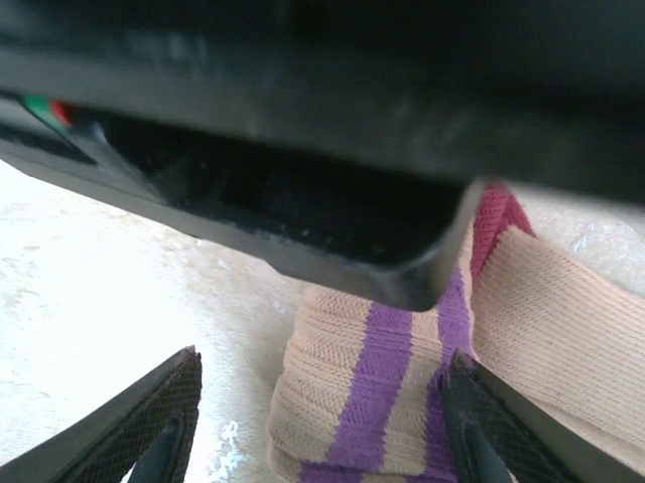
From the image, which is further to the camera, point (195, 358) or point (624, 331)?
point (624, 331)

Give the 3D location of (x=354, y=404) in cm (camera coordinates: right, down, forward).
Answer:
(0.8, 3.7, 8.8)

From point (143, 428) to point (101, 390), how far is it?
0.251 feet

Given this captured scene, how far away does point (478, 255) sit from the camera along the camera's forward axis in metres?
0.126

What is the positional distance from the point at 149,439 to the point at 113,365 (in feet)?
0.237

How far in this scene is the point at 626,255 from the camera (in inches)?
5.44

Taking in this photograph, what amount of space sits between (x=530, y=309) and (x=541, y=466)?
73mm

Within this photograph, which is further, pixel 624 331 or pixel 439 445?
pixel 624 331

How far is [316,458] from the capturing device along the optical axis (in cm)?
9.2

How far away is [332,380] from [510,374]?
0.063 m

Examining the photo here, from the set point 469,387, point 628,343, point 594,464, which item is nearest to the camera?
point 594,464

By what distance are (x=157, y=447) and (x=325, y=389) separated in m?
0.036

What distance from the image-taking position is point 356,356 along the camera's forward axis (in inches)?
3.47

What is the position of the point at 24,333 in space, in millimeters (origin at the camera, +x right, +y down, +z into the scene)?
(-99, 32, 132)

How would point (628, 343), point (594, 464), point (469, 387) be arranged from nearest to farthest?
point (594, 464) → point (469, 387) → point (628, 343)

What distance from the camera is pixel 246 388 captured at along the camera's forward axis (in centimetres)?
12.8

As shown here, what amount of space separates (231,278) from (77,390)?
2.40 inches

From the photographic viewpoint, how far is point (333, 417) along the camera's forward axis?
8.9 cm

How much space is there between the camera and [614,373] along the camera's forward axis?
0.120 metres

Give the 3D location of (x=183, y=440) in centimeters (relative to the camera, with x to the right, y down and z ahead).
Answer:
(-2.9, 4.2, 8.2)

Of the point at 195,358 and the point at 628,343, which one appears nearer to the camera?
the point at 195,358

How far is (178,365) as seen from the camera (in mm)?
82

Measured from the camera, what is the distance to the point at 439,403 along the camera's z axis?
0.091 metres
